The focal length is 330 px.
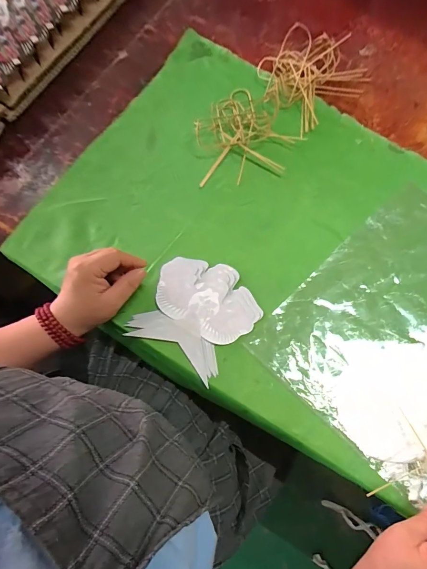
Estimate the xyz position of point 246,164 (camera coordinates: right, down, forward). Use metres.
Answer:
(0.053, -0.158, 0.519)

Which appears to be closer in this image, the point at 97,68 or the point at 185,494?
the point at 185,494

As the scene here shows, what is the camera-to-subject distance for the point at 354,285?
16.72 inches

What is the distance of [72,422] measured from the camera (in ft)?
0.865

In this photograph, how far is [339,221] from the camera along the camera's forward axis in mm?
470

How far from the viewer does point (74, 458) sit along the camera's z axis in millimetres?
233

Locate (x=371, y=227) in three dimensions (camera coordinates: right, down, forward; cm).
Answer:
(22.3, -7.1, 45.9)

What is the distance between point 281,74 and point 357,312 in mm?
379

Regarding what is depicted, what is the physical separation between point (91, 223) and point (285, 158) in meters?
0.289

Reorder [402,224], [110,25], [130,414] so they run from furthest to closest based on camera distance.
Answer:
[110,25]
[402,224]
[130,414]

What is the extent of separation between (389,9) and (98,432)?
34.78 inches

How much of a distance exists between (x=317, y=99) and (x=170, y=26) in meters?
0.262

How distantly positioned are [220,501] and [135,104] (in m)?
0.590

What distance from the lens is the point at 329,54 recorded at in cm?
56.8

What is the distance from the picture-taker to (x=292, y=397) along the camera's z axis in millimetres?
369

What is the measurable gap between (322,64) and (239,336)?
1.446 feet

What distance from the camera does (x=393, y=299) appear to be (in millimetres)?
411

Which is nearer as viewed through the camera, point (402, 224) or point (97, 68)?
point (402, 224)

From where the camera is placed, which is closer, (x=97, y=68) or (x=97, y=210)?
(x=97, y=210)

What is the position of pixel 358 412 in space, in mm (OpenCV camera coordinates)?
(177, 158, 353)

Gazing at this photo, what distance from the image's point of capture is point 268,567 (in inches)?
30.26

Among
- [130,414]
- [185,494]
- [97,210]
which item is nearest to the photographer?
[185,494]

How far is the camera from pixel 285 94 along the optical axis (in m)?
0.555
